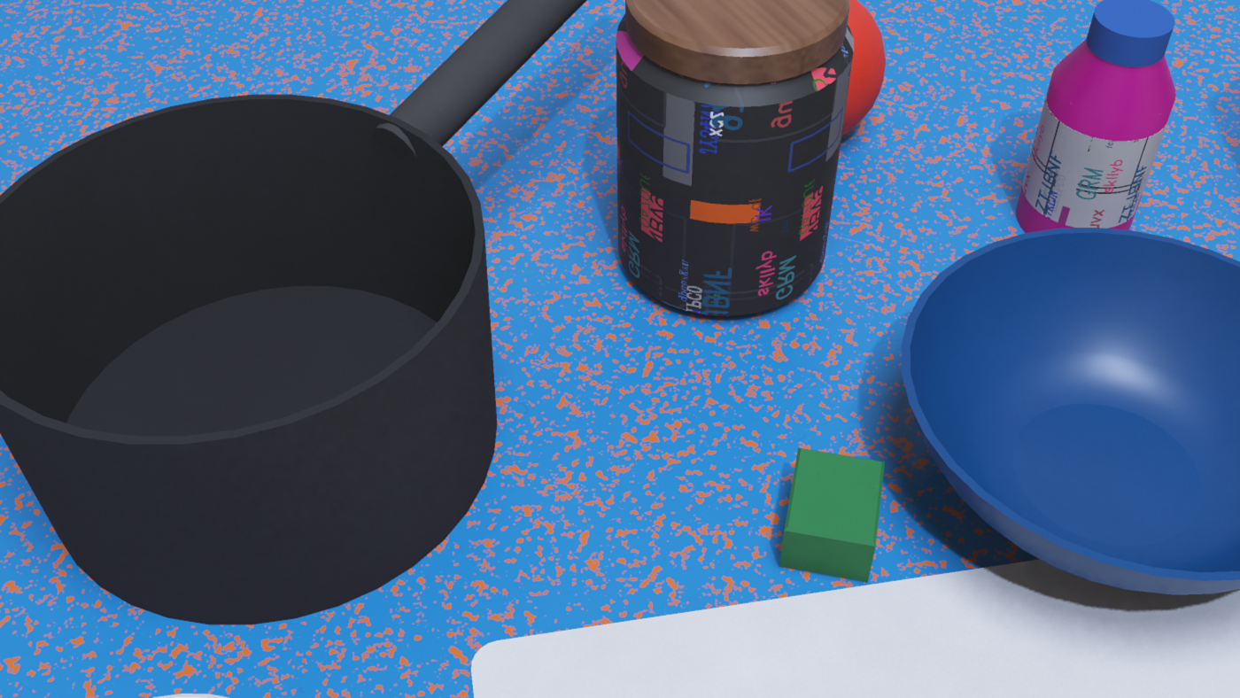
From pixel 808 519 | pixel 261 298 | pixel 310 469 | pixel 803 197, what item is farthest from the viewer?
pixel 261 298

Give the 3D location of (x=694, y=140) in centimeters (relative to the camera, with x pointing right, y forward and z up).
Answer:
(2.7, 47.6, 7.5)

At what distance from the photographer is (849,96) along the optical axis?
58.2 centimetres

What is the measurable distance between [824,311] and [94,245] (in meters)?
0.285

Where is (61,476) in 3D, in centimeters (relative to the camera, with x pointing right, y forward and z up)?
(-16.7, 39.6, -3.8)

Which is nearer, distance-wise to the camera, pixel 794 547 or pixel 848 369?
pixel 794 547

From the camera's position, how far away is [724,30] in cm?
45.9

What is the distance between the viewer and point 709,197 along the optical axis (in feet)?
1.613

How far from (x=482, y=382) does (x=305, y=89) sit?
27.1cm

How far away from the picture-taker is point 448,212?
47.9cm

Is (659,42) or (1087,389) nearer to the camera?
(659,42)

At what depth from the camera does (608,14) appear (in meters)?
0.705

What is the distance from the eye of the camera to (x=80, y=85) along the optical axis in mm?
661

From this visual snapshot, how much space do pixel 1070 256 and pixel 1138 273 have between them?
2.6cm

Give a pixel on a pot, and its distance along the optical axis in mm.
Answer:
(256, 323), 535 mm

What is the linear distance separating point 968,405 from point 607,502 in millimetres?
138

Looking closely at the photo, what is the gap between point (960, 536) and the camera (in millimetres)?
464

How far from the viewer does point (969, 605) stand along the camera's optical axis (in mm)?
442

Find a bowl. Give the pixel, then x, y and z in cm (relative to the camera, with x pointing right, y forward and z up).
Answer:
[1089, 401], at (17.7, 50.0, -2.0)
